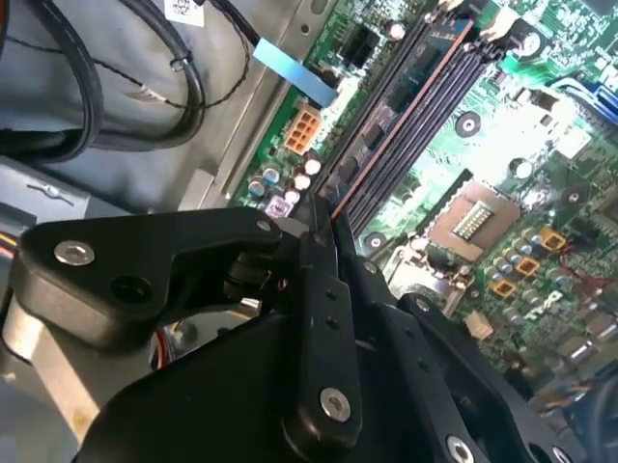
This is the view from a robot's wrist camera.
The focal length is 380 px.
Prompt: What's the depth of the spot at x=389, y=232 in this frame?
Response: 0.207 metres

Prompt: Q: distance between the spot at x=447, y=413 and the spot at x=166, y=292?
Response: 0.057 metres

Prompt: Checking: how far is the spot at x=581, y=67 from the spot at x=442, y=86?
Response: 0.063 metres

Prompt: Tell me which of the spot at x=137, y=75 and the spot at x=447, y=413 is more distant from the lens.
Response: the spot at x=137, y=75

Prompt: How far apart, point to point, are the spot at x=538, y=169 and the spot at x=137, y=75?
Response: 0.200 metres

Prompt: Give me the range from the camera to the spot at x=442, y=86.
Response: 0.164 metres

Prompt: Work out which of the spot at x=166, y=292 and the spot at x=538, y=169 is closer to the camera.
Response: the spot at x=166, y=292

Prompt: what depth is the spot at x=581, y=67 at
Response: 0.167 metres

